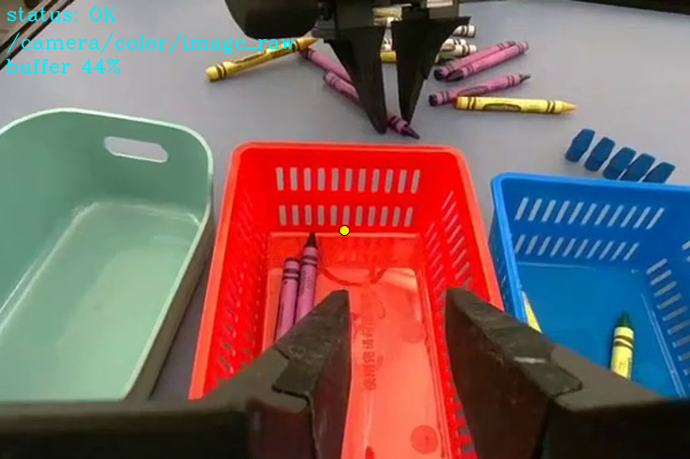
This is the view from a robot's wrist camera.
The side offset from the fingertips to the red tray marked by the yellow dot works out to 1.7 centimetres to the left.
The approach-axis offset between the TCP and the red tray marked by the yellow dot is 13.9 centimetres.
